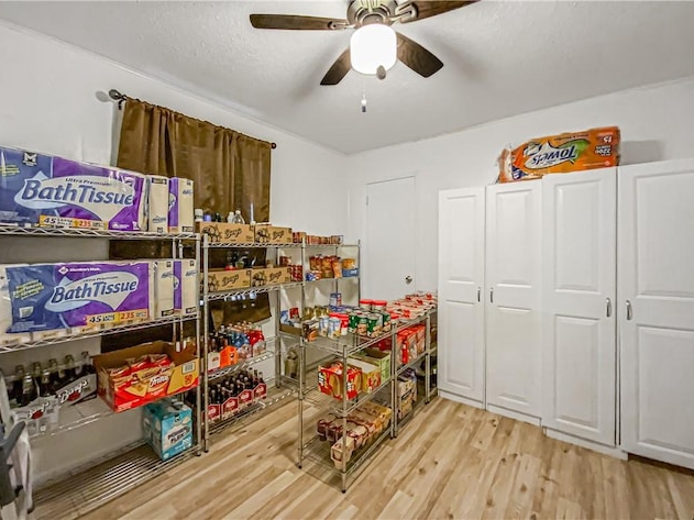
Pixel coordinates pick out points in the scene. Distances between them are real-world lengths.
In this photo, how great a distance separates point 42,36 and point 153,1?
809 mm

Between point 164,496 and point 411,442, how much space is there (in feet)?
5.10

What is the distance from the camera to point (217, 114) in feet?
8.63

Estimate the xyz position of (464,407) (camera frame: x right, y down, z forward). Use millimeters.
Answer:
(1012, 1270, 2724)

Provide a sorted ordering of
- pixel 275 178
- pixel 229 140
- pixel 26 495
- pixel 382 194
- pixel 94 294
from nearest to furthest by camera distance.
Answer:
pixel 26 495 < pixel 94 294 < pixel 229 140 < pixel 275 178 < pixel 382 194

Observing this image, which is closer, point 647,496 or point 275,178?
point 647,496

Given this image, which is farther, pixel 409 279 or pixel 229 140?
pixel 409 279

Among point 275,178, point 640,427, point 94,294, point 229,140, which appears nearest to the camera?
point 94,294

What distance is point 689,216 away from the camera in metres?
1.88

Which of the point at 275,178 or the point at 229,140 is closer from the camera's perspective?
the point at 229,140

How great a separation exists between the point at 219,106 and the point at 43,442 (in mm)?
2557

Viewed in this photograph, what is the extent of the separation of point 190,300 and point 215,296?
0.72 ft

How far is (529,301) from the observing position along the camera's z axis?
2442 mm

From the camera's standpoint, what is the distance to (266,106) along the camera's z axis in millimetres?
2659

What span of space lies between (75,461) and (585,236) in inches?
141

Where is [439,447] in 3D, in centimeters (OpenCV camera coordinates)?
(64, 130, 218)

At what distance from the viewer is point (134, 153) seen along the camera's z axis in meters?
2.06

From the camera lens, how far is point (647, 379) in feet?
6.56

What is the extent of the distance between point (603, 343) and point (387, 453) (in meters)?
1.62

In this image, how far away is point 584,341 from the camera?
2.19 m

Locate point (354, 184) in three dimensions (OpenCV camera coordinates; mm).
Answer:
(96, -960, 4008)

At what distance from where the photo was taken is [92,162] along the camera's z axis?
1.99 meters

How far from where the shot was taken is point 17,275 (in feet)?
4.71
